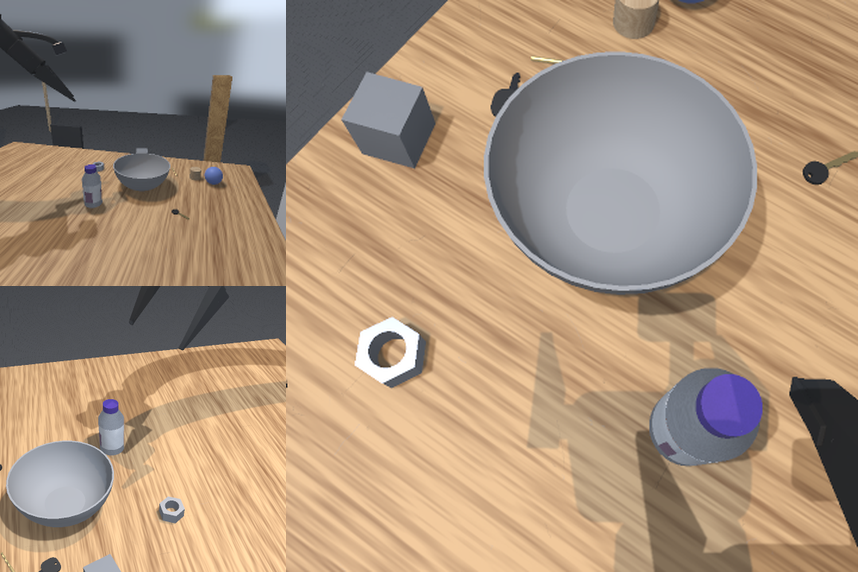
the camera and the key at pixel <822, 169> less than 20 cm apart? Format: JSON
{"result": false}
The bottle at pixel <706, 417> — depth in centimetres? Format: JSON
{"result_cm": 26.9}
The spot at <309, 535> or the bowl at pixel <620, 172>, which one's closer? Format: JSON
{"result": "spot at <309, 535>"}
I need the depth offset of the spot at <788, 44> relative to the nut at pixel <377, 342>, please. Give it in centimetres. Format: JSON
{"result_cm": 10.5}
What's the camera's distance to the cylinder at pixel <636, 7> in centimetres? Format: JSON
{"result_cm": 45.5}
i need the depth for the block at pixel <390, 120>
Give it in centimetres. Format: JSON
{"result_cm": 40.3}
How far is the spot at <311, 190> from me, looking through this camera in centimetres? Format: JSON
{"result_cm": 43.3}
